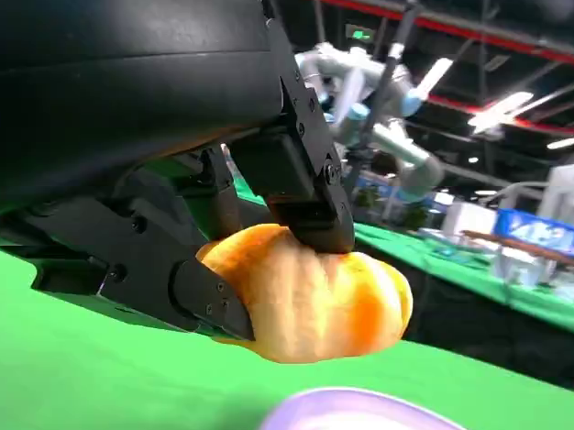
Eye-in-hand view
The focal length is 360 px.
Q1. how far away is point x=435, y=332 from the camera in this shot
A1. ~79.1 cm

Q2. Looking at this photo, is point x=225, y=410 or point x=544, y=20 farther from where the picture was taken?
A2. Point x=544, y=20

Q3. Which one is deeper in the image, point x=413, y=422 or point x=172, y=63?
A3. Point x=413, y=422

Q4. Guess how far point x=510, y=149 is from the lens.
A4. ~503.3 cm

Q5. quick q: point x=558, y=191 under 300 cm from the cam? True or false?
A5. True

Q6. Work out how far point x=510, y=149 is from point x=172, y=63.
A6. ~596.5 cm

